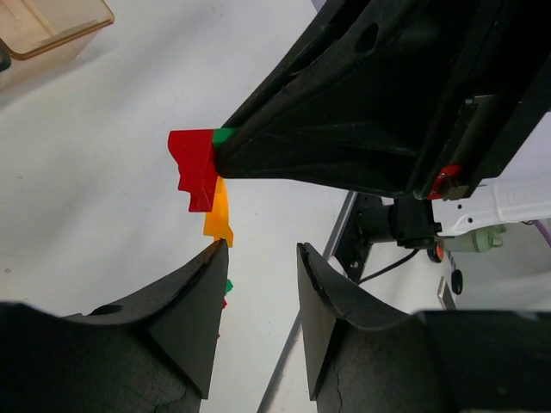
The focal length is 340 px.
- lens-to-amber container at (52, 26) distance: 10.4 inches
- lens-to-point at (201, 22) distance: 15.3 inches
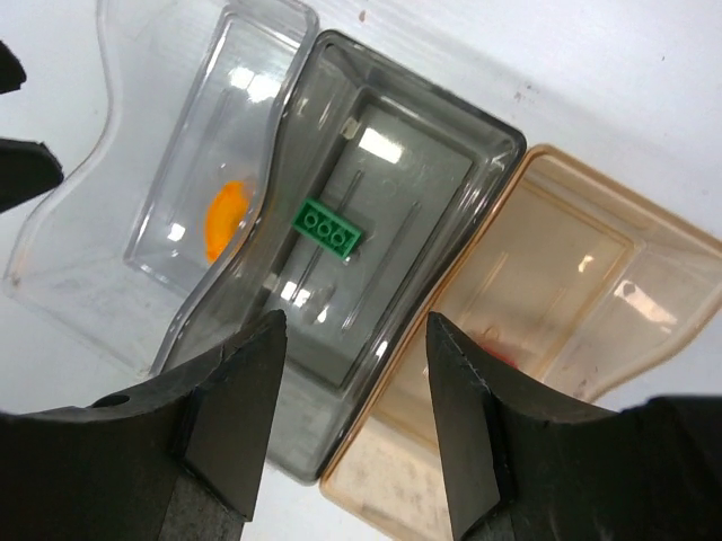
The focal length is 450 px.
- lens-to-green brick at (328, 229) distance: 8.4 inches
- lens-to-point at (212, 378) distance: 3.5 inches
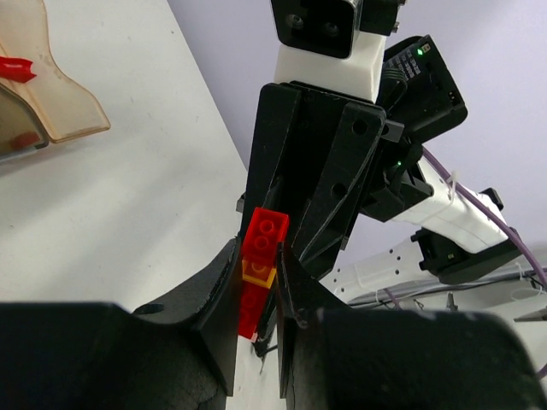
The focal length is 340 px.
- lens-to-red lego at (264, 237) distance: 5.8 inches
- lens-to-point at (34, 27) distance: 12.8 inches
